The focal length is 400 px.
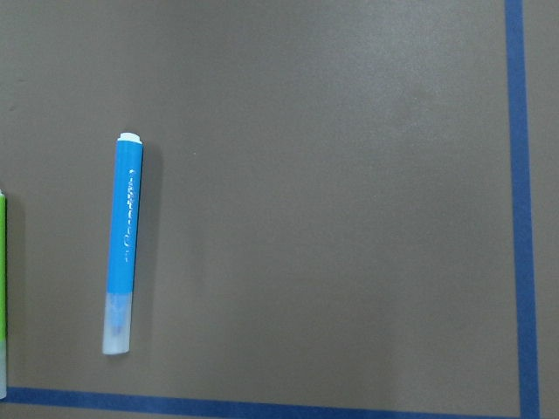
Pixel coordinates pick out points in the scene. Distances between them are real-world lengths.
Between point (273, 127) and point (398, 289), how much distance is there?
0.402 feet

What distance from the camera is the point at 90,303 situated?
255 mm

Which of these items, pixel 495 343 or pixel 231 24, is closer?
pixel 495 343

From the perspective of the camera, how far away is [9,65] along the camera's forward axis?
280mm

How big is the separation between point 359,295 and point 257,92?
0.460 ft

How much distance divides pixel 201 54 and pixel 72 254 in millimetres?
154

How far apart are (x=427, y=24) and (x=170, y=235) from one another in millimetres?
205

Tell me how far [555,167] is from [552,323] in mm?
88

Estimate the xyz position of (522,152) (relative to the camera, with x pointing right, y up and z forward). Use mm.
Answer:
(140, 32, 232)

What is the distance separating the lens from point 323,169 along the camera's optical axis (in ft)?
0.804

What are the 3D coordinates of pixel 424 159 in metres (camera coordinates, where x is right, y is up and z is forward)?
(0.085, 0.029, 0.238)

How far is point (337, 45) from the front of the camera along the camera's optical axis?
0.252 metres

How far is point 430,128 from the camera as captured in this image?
9.43 inches

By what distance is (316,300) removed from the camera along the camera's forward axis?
0.238 m

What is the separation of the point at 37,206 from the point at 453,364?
0.905 feet

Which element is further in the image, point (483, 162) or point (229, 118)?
point (229, 118)

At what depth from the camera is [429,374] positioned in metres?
0.226

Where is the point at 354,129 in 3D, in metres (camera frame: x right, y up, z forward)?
(0.045, 0.048, 0.245)

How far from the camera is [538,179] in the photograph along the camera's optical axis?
0.752 feet

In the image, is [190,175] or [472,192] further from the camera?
[190,175]

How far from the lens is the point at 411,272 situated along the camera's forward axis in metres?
0.233
